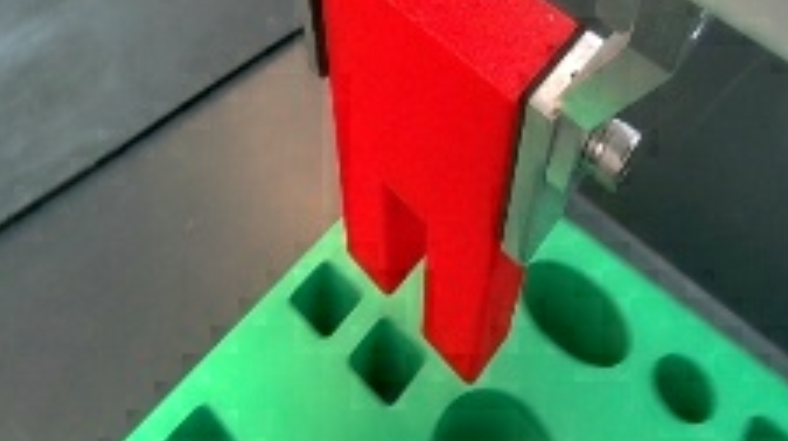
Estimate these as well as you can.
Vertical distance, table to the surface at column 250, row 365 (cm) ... 4.9
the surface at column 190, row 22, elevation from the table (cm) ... 2.9
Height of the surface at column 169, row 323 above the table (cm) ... 0.0
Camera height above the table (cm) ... 25.9
